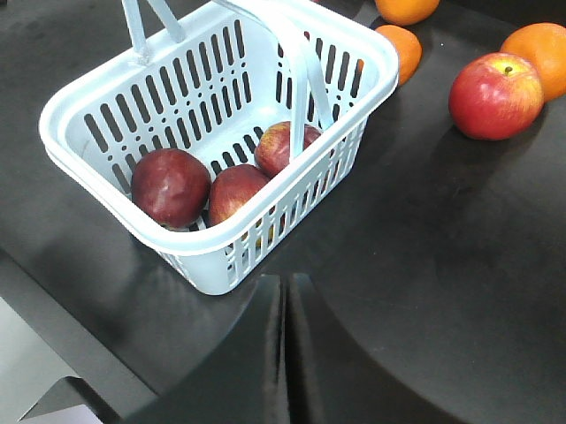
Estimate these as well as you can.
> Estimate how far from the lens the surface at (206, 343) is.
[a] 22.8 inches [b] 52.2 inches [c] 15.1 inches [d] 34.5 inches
c
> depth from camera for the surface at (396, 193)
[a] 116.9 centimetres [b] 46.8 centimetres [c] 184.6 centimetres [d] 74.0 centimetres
b
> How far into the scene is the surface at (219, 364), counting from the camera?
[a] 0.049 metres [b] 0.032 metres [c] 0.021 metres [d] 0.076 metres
d
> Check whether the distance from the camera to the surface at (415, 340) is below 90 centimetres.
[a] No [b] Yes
b
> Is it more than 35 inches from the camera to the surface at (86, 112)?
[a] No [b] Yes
a
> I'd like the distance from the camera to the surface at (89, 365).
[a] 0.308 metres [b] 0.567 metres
a
